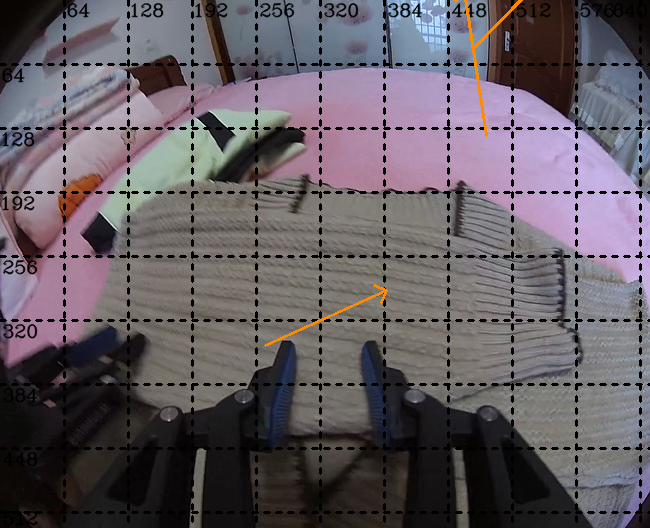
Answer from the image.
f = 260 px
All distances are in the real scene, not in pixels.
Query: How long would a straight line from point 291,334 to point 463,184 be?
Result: 19.4 cm.
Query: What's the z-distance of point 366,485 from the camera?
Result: 8.6 cm.
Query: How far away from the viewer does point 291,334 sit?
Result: 14.0 cm.
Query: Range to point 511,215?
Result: 17.5 cm.
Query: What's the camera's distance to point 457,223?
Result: 18.5 cm.
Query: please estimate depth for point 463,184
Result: 20.0 cm.
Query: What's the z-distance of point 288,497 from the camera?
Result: 8.4 cm.
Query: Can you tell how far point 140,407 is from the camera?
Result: 11.9 cm.
